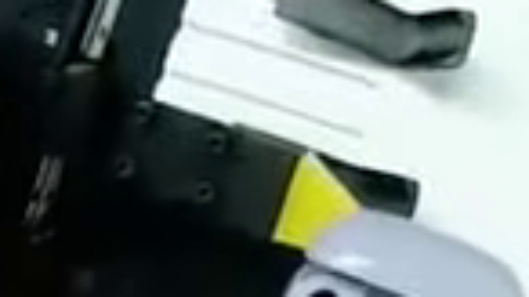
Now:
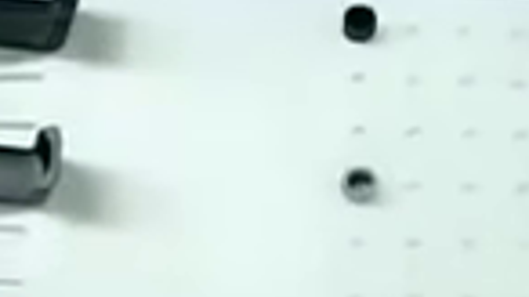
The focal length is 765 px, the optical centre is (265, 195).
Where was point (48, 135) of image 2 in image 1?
[460, 16]
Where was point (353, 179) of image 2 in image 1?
out of view
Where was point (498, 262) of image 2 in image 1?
out of view
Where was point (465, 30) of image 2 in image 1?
out of view
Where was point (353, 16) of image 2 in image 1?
out of view
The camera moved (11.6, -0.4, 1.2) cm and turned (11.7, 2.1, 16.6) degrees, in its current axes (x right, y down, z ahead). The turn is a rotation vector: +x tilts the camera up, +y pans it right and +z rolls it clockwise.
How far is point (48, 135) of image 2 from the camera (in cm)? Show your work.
Match in image 1: (460, 16)
Lens distortion: too large to triangulate
Depth by eye ≈ 24.2 cm
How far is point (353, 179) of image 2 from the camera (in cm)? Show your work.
Match in image 1: out of view, so can't triangulate
Depth by eye ≈ 26.3 cm
